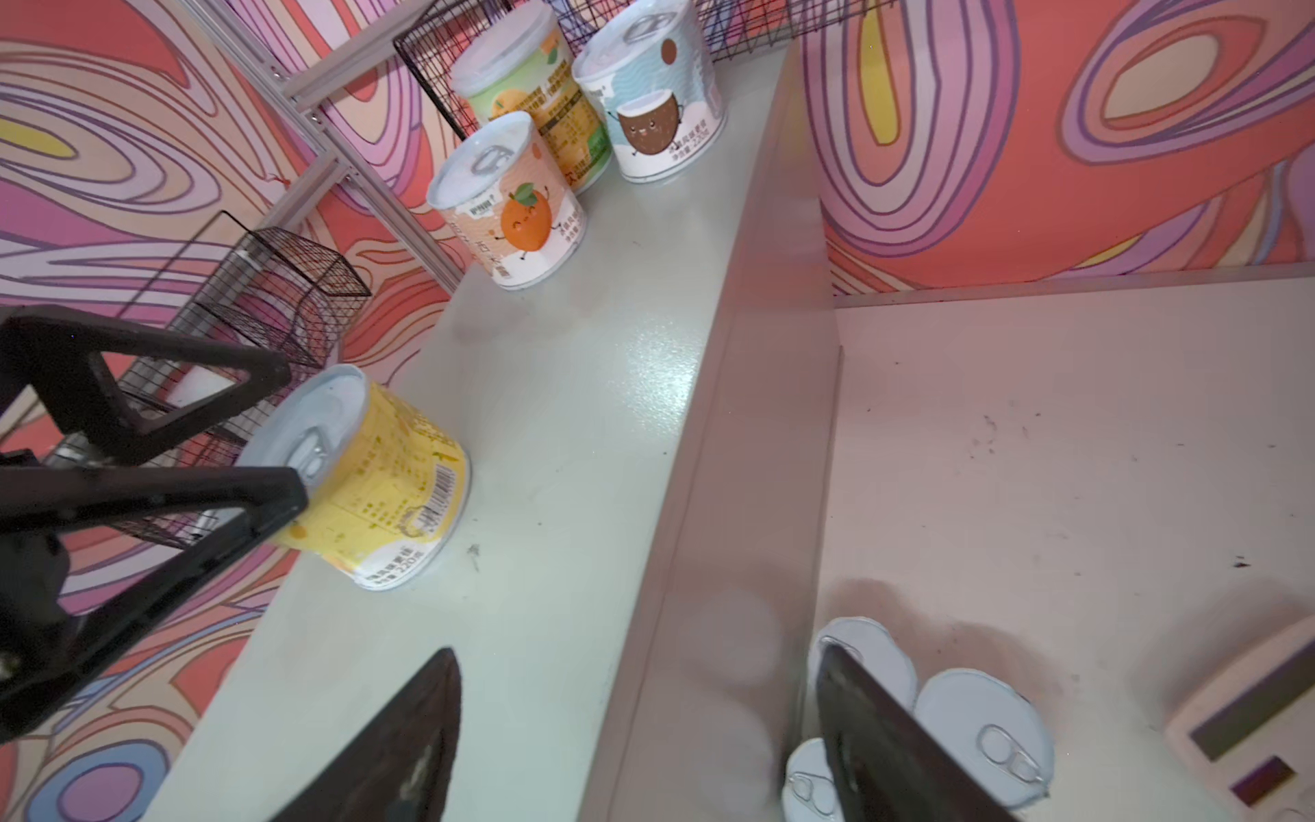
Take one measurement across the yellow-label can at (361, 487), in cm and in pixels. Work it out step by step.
Actual size: about 9.9 cm
Edges: (268, 417), (442, 547)
Size in the image = sqrt((442 - 268)^2 + (547 - 417)^2) = 217 px
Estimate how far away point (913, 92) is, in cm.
43.8
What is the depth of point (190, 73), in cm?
59.4
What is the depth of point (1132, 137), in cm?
40.6
